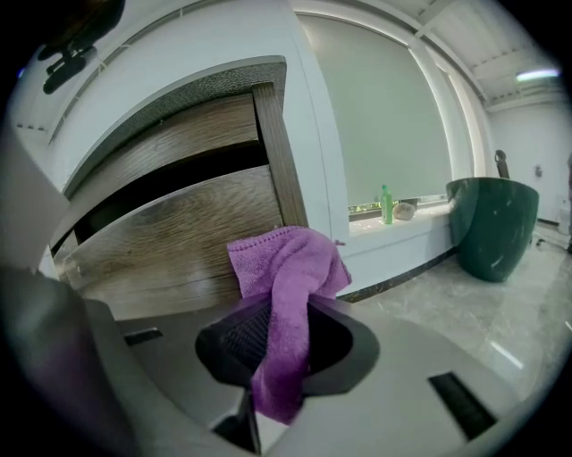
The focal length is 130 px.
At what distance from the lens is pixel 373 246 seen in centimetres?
66.1

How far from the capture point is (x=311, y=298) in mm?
93

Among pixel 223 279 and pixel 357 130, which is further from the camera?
pixel 357 130

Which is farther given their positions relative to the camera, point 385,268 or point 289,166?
point 385,268

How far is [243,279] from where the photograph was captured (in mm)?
109

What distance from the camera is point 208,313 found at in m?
0.061

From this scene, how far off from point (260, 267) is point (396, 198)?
1.064 meters

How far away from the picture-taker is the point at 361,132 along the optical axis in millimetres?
672

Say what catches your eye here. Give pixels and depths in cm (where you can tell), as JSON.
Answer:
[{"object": "dark green planter", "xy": [493, 224]}, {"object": "purple cloth", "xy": [286, 278], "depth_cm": 9.7}, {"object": "green bottle", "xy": [386, 204], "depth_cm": 70.8}]

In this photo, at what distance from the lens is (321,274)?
103 mm

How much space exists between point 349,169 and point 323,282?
2.612 ft

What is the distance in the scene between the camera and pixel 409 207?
2.359 feet

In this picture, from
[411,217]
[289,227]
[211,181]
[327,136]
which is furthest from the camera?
[411,217]

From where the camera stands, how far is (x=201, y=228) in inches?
3.65

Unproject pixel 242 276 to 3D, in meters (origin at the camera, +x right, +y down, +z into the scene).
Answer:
(-0.039, 0.041, 0.109)

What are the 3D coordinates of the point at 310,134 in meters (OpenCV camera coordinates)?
(0.101, -0.421, 0.528)

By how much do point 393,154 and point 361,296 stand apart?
96.9 centimetres

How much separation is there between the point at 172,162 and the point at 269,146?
0.083 m
